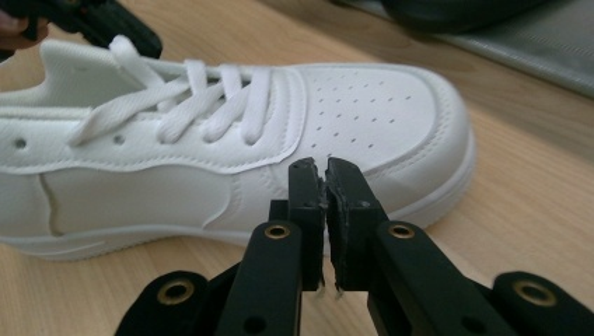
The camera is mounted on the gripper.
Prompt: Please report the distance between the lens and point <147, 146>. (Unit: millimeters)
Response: 131 millimeters

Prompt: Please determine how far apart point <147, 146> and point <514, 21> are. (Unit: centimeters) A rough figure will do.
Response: 25 centimeters

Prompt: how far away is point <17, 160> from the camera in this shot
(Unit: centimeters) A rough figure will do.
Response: 12 centimeters

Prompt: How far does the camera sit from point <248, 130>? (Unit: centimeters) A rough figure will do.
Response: 13 centimeters

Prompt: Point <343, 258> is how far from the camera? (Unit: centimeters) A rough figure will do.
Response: 8 centimeters

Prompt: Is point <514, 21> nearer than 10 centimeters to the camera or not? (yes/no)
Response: no

